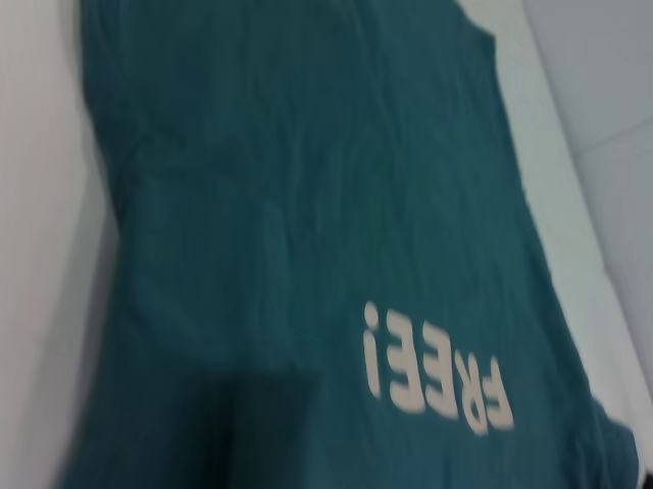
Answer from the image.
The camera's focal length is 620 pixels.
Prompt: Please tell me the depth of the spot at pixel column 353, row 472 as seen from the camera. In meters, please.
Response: Approximately 0.291 m

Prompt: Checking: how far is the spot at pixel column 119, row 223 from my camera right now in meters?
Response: Approximately 0.241 m

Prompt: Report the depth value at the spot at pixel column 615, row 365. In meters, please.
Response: Approximately 0.721 m

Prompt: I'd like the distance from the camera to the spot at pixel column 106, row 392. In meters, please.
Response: Approximately 0.199 m

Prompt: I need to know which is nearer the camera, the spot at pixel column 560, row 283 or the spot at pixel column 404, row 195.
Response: The spot at pixel column 404, row 195

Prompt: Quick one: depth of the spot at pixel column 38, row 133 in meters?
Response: Approximately 0.226 m

